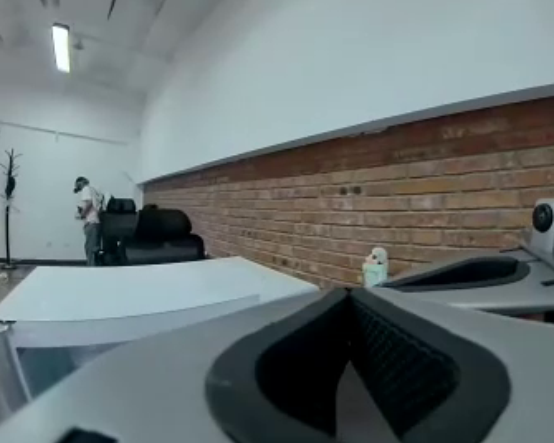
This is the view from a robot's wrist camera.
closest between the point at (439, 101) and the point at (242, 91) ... the point at (439, 101)
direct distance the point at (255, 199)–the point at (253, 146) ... 0.35 m
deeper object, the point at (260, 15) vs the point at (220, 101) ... the point at (220, 101)
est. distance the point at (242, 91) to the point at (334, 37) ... 0.75 m
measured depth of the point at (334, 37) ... 0.85 m
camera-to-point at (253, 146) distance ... 1.32 m
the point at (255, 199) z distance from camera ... 1.56 m
